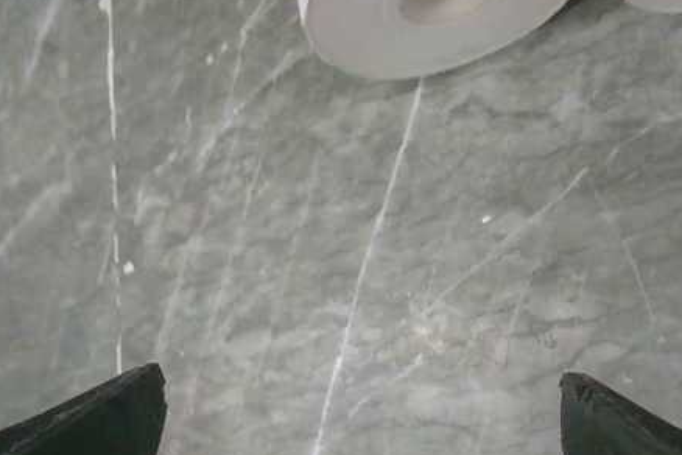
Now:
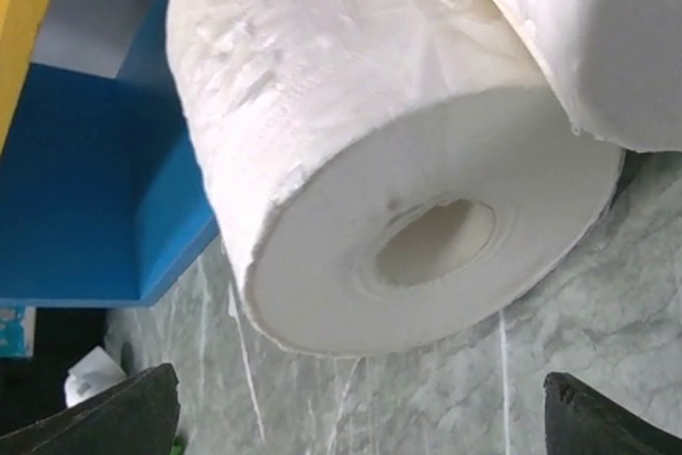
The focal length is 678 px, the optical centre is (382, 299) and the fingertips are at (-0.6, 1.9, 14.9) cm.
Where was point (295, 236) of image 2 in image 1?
out of view
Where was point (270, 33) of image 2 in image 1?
out of view
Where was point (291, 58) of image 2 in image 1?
out of view
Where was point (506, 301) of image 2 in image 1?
[432, 71]
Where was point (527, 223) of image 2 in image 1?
[498, 11]
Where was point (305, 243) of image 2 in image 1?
out of view
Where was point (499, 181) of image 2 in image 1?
out of view
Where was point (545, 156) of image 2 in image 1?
out of view
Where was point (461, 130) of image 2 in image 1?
out of view
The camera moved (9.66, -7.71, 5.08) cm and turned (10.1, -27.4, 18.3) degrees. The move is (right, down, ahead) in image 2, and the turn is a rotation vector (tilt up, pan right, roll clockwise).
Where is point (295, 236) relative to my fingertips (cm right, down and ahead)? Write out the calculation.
Same point in image 1: out of view, so can't triangulate
Estimated depth ≈ 16.0 cm
Right of the camera = (x - centre x) * depth / focal length = (295 - 382) * 16.0 / 678 = -2.1 cm
Down from the camera = (y - centre y) * depth / focal length = (236 - 299) * 16.0 / 678 = -1.5 cm
Offset = (right, down, depth) - fingertips = (-2.1, -1.5, 16.0) - (-0.6, 1.9, 14.9) = (-1.5, -3.4, 1.1) cm
Is that point where the fingertips would close? no
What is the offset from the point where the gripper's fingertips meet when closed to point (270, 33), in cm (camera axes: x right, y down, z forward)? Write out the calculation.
Same point in image 1: out of view, so can't triangulate
Estimated depth ≈ 16.2 cm
Right of the camera = (x - centre x) * depth / focal length = (270 - 382) * 16.2 / 678 = -2.7 cm
Down from the camera = (y - centre y) * depth / focal length = (33 - 299) * 16.2 / 678 = -6.4 cm
Offset = (right, down, depth) - fingertips = (-2.7, -6.4, 16.2) - (-0.6, 1.9, 14.9) = (-2.1, -8.3, 1.3) cm
Is that point where the fingertips would close? no
